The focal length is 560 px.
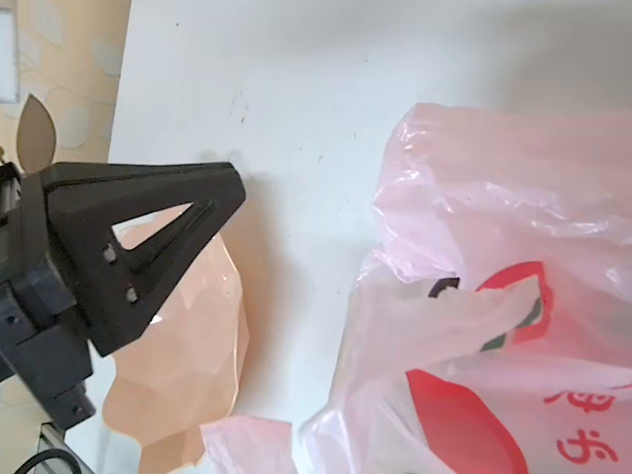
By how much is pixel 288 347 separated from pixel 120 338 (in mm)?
264

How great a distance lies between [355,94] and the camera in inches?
18.18

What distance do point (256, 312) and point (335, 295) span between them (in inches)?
3.74

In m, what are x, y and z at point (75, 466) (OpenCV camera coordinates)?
(-0.313, 0.275, 0.708)

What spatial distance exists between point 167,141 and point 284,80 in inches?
8.37

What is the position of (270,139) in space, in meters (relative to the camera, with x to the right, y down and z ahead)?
(-0.046, -0.088, 0.528)

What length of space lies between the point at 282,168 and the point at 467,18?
19.7 cm

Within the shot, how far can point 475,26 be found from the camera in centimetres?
39.6

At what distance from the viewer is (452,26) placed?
0.41 m

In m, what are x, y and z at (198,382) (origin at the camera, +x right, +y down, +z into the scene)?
(-0.108, 0.120, 0.500)

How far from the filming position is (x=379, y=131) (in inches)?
17.45

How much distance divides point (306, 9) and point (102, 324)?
376mm

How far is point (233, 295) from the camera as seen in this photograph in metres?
0.51

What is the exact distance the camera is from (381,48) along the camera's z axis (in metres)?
0.45

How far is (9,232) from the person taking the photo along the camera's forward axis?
0.21m

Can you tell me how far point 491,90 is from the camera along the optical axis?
384 millimetres

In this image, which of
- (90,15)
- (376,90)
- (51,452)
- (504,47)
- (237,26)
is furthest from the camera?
(90,15)

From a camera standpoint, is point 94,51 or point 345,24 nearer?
point 345,24

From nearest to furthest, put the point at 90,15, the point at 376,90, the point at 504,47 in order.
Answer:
the point at 504,47
the point at 376,90
the point at 90,15

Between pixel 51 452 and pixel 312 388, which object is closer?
pixel 312 388

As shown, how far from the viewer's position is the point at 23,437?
0.87 meters

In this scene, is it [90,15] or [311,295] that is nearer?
[311,295]

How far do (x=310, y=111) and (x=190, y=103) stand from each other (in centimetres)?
20.6
